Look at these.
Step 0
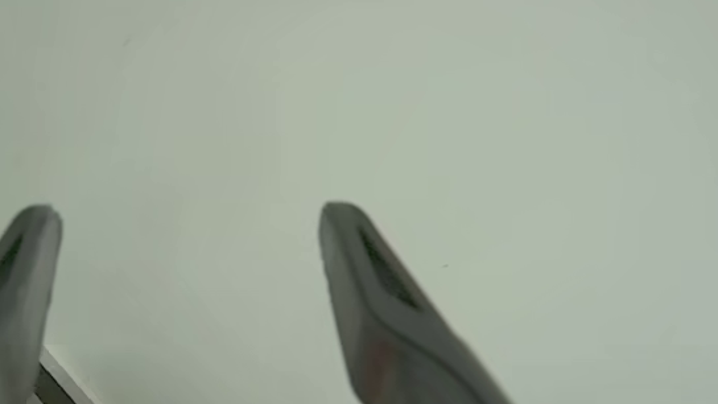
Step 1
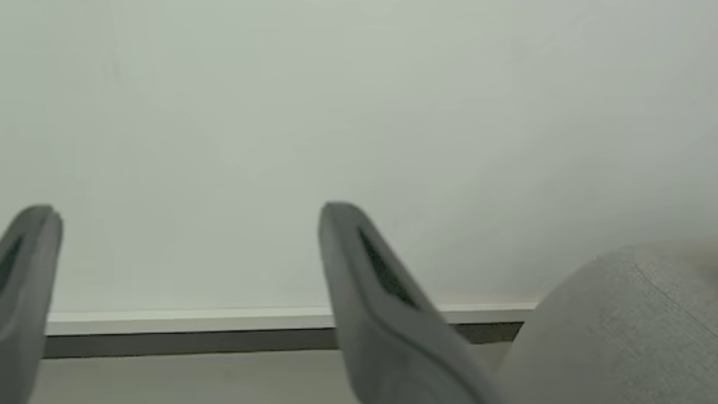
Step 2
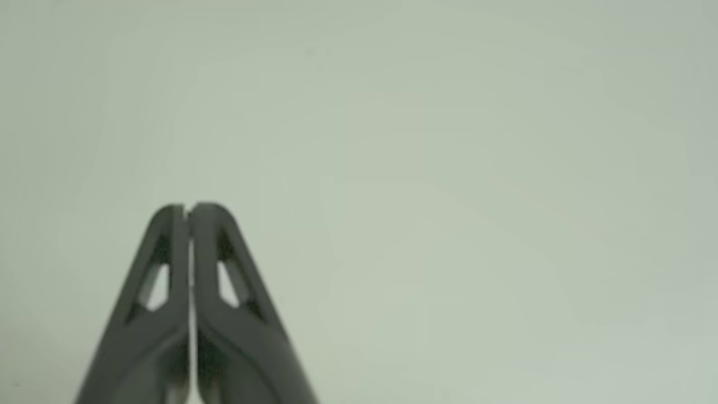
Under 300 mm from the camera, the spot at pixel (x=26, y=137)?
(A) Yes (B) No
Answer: (B) No
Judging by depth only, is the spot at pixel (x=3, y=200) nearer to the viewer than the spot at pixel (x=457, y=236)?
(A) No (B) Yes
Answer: (B) Yes
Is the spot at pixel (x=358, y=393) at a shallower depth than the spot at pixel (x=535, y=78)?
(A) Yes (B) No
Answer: (B) No
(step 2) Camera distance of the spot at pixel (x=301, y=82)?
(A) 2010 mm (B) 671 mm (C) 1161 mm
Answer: (B) 671 mm
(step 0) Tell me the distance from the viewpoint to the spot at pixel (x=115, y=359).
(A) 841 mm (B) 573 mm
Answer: (A) 841 mm
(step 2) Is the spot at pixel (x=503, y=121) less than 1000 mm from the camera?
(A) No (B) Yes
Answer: (B) Yes
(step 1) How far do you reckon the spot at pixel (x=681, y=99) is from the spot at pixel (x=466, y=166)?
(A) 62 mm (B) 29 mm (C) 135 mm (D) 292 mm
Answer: (D) 292 mm
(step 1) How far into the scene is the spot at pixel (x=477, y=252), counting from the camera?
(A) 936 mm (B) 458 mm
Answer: (A) 936 mm
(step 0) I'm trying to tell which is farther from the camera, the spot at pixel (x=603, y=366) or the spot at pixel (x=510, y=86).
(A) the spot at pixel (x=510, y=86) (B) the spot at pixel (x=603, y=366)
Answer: (B) the spot at pixel (x=603, y=366)
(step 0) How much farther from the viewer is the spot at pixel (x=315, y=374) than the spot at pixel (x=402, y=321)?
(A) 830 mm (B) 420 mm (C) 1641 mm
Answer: (A) 830 mm
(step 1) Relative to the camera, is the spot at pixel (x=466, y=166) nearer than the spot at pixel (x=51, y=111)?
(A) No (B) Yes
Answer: (A) No
